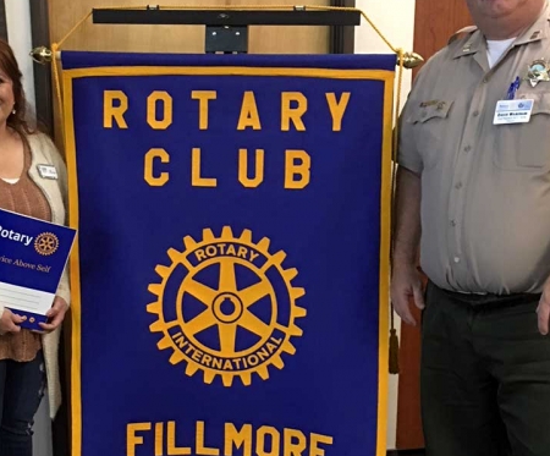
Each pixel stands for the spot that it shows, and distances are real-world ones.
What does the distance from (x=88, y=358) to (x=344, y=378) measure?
66 cm

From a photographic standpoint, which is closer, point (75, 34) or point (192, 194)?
point (192, 194)

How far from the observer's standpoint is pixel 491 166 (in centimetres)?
144

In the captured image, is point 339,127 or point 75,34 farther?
point 75,34

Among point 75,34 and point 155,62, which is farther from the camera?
point 75,34

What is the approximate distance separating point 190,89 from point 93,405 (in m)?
0.85

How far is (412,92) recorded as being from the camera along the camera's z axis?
5.49 ft

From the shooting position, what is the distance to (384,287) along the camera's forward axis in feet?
5.71

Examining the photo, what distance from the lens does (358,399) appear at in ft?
5.82

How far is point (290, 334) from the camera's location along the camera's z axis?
5.78 feet

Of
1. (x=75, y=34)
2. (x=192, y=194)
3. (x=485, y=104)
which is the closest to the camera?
(x=485, y=104)

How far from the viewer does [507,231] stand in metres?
1.41

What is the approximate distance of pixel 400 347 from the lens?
95.3 inches

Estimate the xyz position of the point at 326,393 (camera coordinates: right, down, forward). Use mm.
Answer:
(133, 420, 1773)

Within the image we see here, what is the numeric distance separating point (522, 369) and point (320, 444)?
58 centimetres

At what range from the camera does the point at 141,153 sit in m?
1.72

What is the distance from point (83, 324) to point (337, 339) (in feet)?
2.15

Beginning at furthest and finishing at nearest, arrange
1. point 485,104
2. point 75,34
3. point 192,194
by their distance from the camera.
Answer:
point 75,34 > point 192,194 > point 485,104

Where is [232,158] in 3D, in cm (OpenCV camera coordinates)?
(-11, -17, 172)

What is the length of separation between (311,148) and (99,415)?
2.88 feet

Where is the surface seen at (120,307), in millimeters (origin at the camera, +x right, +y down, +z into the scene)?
(-396, 203, 1782)

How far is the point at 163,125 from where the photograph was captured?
1.71 m

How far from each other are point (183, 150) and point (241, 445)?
0.77m
